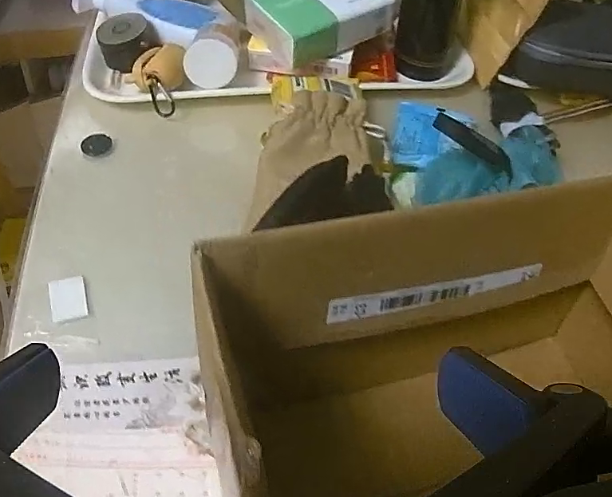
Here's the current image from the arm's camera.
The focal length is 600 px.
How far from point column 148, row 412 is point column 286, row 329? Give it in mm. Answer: That's roughly 139 millimetres.
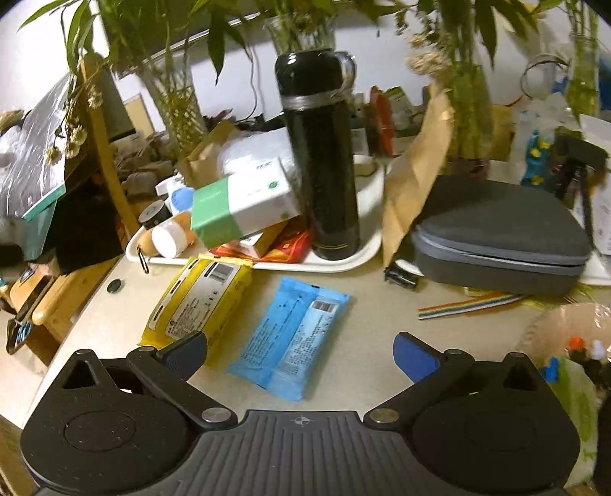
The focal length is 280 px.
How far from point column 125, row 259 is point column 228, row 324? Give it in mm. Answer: That's roughly 296 millimetres.
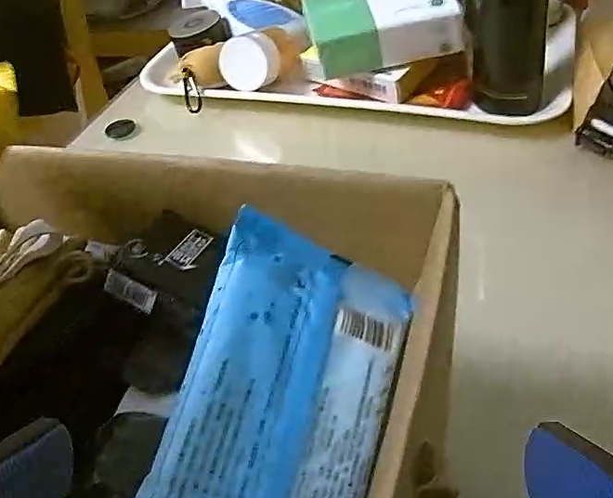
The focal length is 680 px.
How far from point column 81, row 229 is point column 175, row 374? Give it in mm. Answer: That's roughly 116 millimetres.
